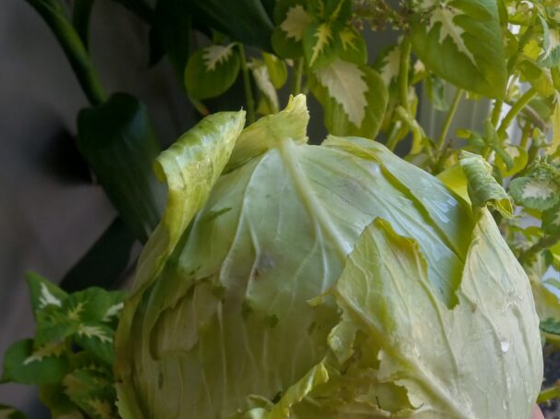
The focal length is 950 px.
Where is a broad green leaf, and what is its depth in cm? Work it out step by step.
Location: (123, 158)
Edges: (106, 101), (146, 239)
Size in pixels = √((146 - 106)² + (239 - 101)²) = 144 px
Physical size ≈ 8.6 cm
Distance from the camera = focal length · physical size / size in pixels = 950 · 8.6 / 144 = 56.7 cm
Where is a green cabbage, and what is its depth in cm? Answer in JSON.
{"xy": [311, 365], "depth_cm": 33.5}
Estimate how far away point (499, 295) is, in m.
0.37
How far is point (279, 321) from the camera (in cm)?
33.8
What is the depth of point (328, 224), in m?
0.35
